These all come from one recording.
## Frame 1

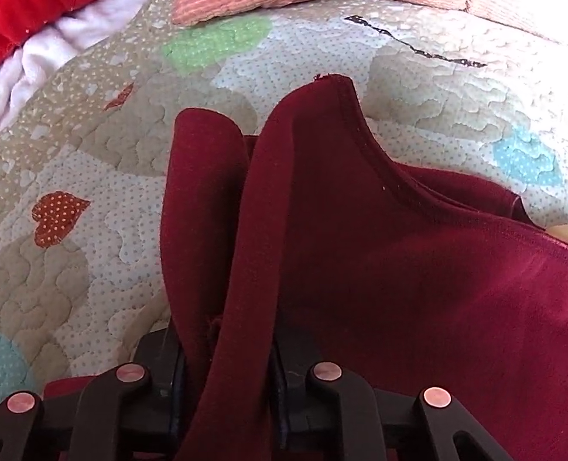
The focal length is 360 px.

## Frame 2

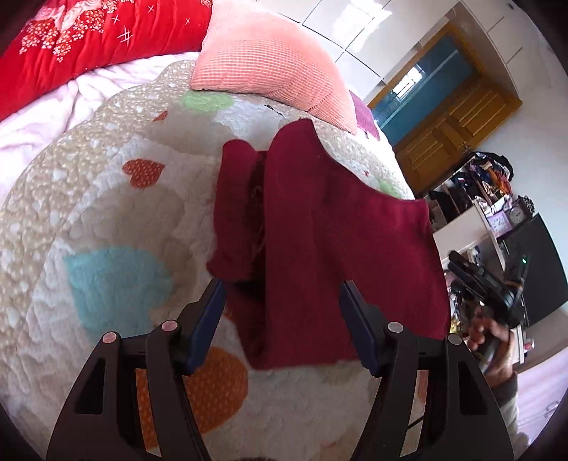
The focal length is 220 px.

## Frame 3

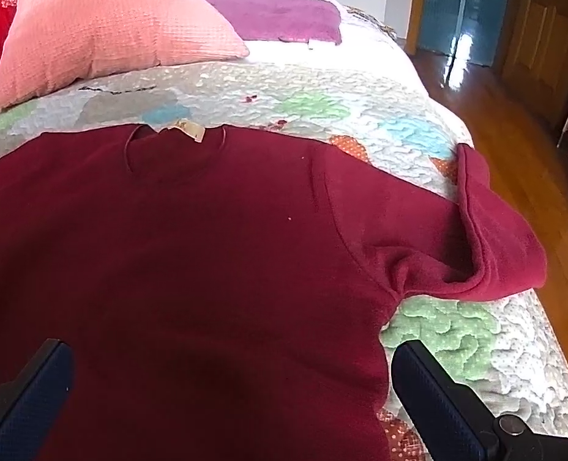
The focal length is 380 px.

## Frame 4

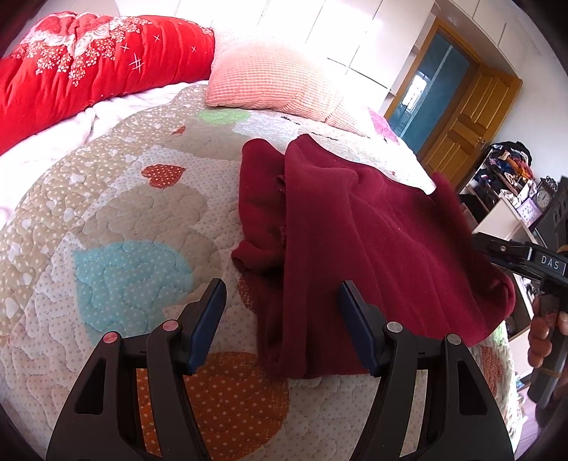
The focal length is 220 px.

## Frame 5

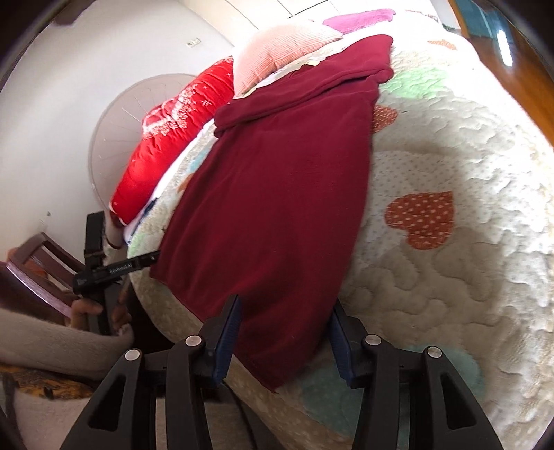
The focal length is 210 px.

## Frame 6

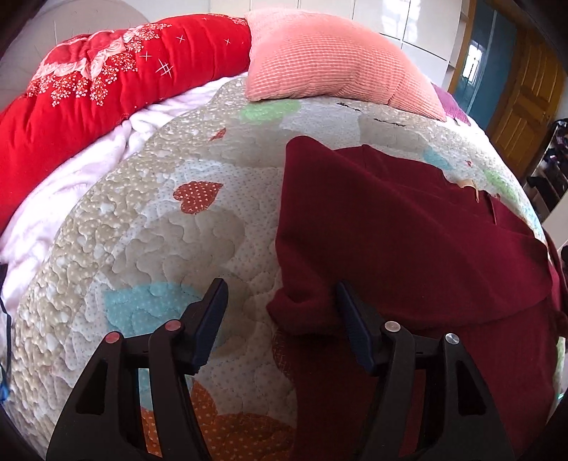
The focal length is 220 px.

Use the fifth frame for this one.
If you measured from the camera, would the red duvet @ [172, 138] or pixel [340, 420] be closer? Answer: pixel [340, 420]
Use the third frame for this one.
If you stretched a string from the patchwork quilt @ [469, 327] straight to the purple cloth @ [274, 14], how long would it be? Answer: 745 mm
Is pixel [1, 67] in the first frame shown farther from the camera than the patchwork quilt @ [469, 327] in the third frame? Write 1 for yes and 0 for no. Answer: 1
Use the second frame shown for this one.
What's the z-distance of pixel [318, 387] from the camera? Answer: 158 mm
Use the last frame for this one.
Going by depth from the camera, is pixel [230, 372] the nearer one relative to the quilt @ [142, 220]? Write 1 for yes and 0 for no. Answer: 1
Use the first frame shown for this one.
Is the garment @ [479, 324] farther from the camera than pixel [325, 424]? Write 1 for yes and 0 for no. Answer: 1
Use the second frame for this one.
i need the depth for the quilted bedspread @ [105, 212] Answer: 144 mm
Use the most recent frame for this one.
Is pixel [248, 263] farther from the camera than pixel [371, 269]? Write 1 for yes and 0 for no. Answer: 1
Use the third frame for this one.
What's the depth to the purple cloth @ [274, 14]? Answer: 731 mm
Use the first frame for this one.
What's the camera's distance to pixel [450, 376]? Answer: 134 mm
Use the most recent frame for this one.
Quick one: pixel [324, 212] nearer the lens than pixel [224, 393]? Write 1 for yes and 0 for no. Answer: 0
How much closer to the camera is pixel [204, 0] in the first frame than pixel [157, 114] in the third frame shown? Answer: 177 mm
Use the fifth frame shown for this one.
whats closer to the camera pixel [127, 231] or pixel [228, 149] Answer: pixel [228, 149]
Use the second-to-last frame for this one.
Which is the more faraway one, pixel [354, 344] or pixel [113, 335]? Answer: pixel [113, 335]
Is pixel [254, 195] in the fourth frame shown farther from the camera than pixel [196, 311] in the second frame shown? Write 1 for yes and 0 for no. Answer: 1
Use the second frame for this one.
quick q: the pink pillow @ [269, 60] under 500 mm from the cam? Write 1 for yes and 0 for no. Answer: 1
